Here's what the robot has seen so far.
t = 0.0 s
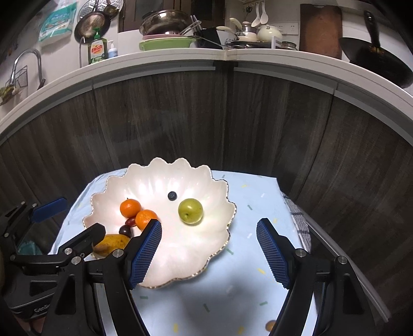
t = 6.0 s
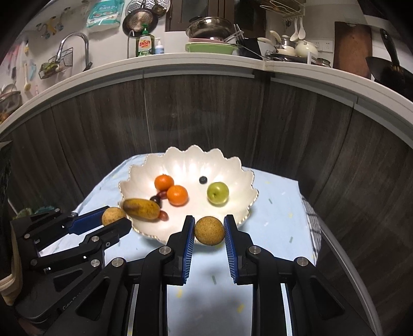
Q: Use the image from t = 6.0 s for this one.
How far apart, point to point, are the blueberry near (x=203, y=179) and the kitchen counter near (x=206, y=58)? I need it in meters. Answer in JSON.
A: {"value_m": 0.386}
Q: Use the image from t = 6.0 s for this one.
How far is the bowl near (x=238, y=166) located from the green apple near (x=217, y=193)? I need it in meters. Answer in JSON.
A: {"value_m": 0.092}
